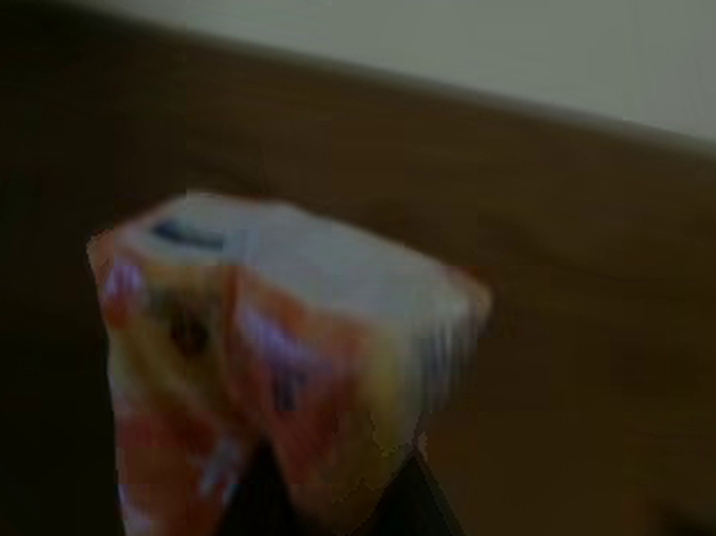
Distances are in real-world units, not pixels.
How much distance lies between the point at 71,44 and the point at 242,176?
78 millimetres

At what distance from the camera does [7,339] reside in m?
0.219

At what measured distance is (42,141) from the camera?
0.797 feet

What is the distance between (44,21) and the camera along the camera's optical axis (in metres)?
0.256

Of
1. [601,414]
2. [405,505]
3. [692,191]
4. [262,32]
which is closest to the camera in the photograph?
[405,505]

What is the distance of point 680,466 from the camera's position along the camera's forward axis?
0.388 meters

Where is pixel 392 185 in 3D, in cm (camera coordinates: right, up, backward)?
(1.5, 3.8, -33.1)

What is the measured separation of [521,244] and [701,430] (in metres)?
0.149

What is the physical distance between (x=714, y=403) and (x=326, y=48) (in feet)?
0.966

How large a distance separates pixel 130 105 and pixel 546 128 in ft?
0.787

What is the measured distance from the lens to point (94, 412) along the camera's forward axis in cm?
22.8

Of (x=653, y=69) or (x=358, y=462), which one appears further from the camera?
(x=653, y=69)

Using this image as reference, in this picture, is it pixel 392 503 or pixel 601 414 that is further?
pixel 601 414

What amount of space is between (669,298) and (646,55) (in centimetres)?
14.2

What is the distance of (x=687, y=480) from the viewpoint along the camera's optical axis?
1.275 feet

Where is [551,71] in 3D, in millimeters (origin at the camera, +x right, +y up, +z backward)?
(95, 97, -364)

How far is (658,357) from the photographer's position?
40.6 cm

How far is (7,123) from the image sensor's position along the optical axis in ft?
0.781

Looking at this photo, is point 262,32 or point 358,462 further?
point 262,32

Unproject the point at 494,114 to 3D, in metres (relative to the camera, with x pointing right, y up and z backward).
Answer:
(0.071, 0.081, -0.389)

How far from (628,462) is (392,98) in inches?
8.23

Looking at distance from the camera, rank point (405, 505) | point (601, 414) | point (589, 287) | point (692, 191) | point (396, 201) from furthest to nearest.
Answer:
point (692, 191), point (589, 287), point (601, 414), point (396, 201), point (405, 505)

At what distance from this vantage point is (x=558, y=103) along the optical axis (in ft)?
1.316
